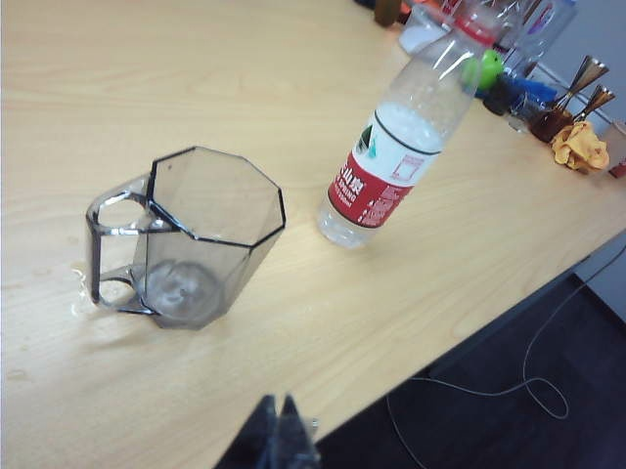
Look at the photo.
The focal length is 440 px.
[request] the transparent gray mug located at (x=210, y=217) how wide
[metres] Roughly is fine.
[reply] 0.09
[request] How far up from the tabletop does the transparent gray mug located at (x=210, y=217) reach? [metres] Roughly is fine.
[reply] 0.11
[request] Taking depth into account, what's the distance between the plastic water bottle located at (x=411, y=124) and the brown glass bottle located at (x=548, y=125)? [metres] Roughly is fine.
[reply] 0.74
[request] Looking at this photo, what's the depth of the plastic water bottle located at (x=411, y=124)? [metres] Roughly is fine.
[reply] 0.35
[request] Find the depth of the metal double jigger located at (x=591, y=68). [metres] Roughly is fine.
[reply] 0.92
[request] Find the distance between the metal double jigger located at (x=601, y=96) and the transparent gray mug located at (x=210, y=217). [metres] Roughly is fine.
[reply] 0.99
